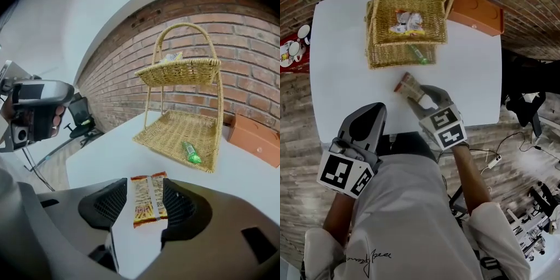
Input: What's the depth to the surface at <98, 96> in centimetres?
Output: 110.8 cm
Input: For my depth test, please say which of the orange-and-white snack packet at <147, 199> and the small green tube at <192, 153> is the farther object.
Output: the small green tube
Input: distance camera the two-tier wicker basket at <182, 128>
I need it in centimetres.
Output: 29.5 cm
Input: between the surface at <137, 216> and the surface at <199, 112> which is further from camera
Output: the surface at <199, 112>
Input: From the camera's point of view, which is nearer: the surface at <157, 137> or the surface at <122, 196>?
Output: the surface at <122, 196>
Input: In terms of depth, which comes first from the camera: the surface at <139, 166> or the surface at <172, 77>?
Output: the surface at <172, 77>
